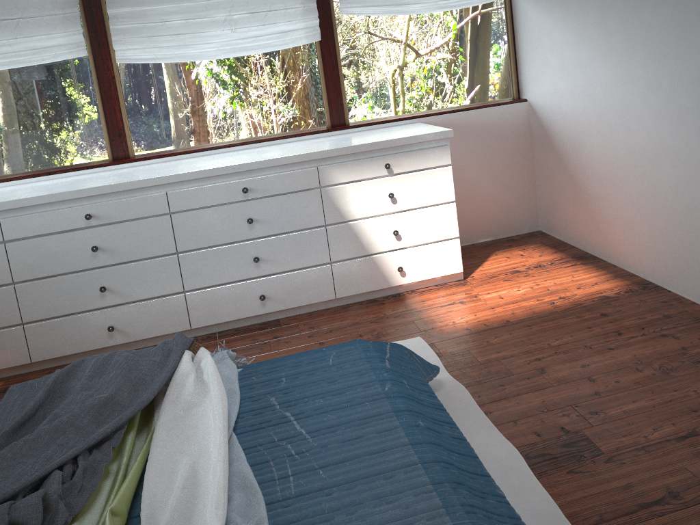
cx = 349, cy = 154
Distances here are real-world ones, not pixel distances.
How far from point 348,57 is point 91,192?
5.78ft

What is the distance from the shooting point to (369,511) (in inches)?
53.7

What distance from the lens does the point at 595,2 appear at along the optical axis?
3.17 m

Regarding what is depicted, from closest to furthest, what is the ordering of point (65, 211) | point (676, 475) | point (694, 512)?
1. point (694, 512)
2. point (676, 475)
3. point (65, 211)

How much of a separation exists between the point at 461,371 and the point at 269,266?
117cm

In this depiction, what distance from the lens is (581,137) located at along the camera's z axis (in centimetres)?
349

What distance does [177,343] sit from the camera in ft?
6.84

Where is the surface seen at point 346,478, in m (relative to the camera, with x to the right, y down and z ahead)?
(-0.01, 0.81, 1.48)

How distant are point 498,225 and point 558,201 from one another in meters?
0.44

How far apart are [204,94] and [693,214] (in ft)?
8.94

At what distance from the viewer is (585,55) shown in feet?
10.9

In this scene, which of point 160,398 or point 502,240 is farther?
point 502,240

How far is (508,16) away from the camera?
4.03 metres

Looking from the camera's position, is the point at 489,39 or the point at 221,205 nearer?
the point at 221,205

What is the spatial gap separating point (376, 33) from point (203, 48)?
3.61ft

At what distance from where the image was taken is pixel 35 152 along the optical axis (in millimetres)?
3517

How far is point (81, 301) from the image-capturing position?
9.78 ft

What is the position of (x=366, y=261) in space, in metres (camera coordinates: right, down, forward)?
(0.09, 0.59, 3.28)

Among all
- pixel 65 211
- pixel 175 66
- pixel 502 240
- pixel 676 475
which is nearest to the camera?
pixel 676 475

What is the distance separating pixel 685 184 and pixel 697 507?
4.96 ft

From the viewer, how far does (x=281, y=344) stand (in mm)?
2932

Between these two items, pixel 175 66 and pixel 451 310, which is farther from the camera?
pixel 175 66

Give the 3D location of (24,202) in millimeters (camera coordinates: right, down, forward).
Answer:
(-1563, 230, 2869)
